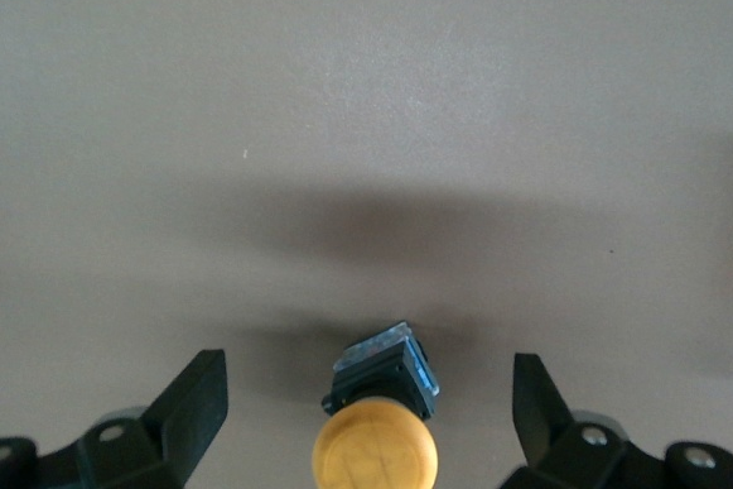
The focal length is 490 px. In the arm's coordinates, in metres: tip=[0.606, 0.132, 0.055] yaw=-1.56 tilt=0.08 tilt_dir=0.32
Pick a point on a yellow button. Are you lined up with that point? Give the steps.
Yellow button: at (376, 452)
Going straight down, the gripper lands at: (385, 312)
Offset right in the picture ≈ 0.002 m
Offset up in the picture ≈ -0.018 m
Picture right, in the arm's axes = (cos(yaw), sin(yaw)) = (cos(-1.56), sin(-1.56)) = (0.011, -1.000)
Picture up, in the arm's axes = (-sin(yaw), cos(yaw)) = (1.000, 0.011)
Move = offset right × picture right + offset up × picture up = 0.002 × (0.011, -1.000) + (-0.018) × (1.000, 0.011) = (-0.018, -0.002) m
New position = tip + move = (0.606, 0.132) + (-0.018, -0.002) = (0.588, 0.130) m
Length of the move = √((-0.018)² + (-0.002)²) = 0.018 m
Lined up (within 0.02 m)? 0.018 < 0.02, so yes
